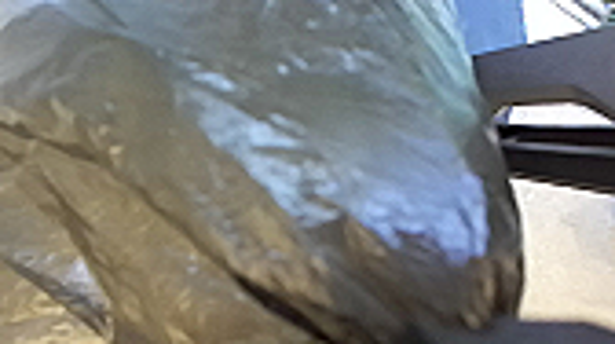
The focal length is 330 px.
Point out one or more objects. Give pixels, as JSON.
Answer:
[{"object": "trash bag", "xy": [276, 184]}]

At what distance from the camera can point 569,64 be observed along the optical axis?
0.564ft

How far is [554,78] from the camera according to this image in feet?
0.581

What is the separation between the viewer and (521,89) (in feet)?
0.621
